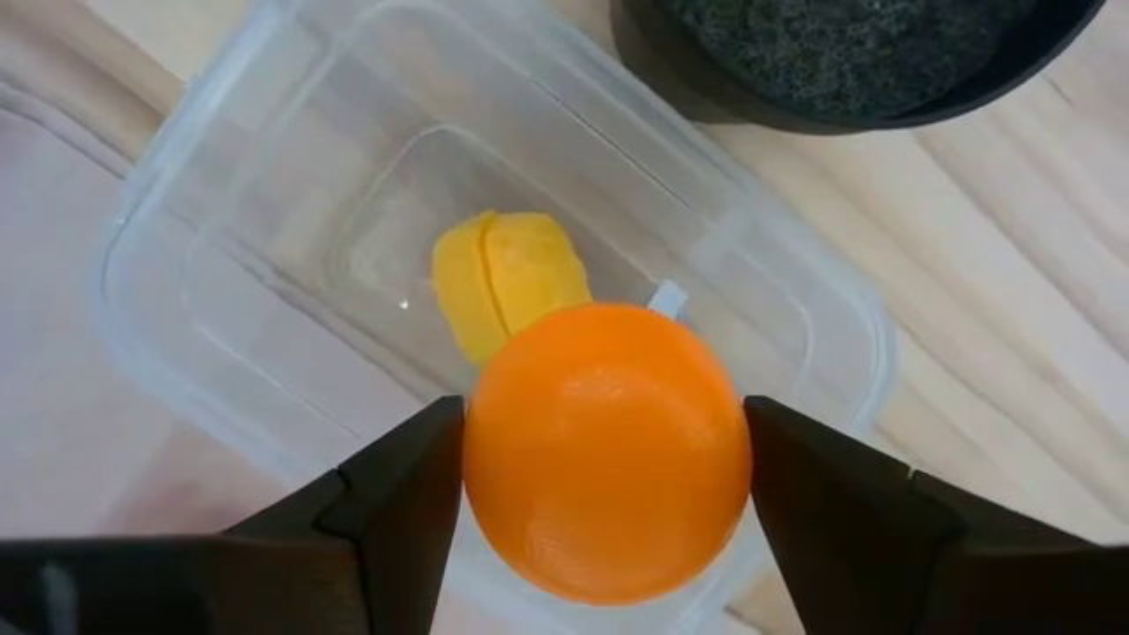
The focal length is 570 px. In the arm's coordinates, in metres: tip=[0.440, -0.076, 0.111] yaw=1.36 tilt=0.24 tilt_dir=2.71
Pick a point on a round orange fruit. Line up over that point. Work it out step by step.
Round orange fruit: pixel (604, 448)
Going straight down, the gripper lands at: (615, 419)
Offset right in the picture ≈ -0.005 m
Offset up in the picture ≈ 0.002 m
Picture right, in the arm's axes = (cos(yaw), sin(yaw)) = (cos(1.36), sin(1.36)) = (0.209, 0.978)
Picture up, in the arm's axes = (-sin(yaw), cos(yaw)) = (-0.978, 0.209)
Move = offset right * picture right + offset up * picture up = -0.005 * (0.209, 0.978) + 0.002 * (-0.978, 0.209) = (-0.003, -0.004) m
New position = tip + move = (0.440, -0.076) + (-0.003, -0.004) = (0.437, -0.080) m
Distance to move = sqrt((-0.003)^2 + (-0.004)^2) = 0.005 m
Lined up to begin with (within 0.02 m)? 0.005 < 0.02, so yes
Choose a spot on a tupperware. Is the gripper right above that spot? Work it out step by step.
Tupperware: pixel (179, 265)
Going straight down, the gripper lands at: (615, 419)
Offset right in the picture ≈ -0.142 m
Offset up in the picture ≈ 0.027 m
Picture right, in the arm's axes = (cos(yaw), sin(yaw)) = (cos(1.36), sin(1.36)) = (0.209, 0.978)
Picture up, in the arm's axes = (-sin(yaw), cos(yaw)) = (-0.978, 0.209)
Move = offset right * picture right + offset up * picture up = -0.142 * (0.209, 0.978) + 0.027 * (-0.978, 0.209) = (-0.056, -0.133) m
New position = tip + move = (0.440, -0.076) + (-0.056, -0.133) = (0.384, -0.209) m
Distance to move = sqrt((-0.056)^2 + (-0.133)^2) = 0.144 m
Lined up (within 0.02 m)? 0.144 >= 0.02, so no
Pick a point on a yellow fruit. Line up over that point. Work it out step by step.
Yellow fruit: pixel (508, 279)
Going straight down, the gripper lands at: (615, 419)
Offset right in the picture ≈ -0.022 m
Offset up in the picture ≈ 0.024 m
Picture right, in the arm's axes = (cos(yaw), sin(yaw)) = (cos(1.36), sin(1.36)) = (0.209, 0.978)
Picture up, in the arm's axes = (-sin(yaw), cos(yaw)) = (-0.978, 0.209)
Move = offset right * picture right + offset up * picture up = -0.022 * (0.209, 0.978) + 0.024 * (-0.978, 0.209) = (-0.028, -0.016) m
New position = tip + move = (0.440, -0.076) + (-0.028, -0.016) = (0.412, -0.092) m
Distance to move = sqrt((-0.028)^2 + (-0.016)^2) = 0.032 m
Lined up to begin with (within 0.02 m)? 0.032 >= 0.02, so no
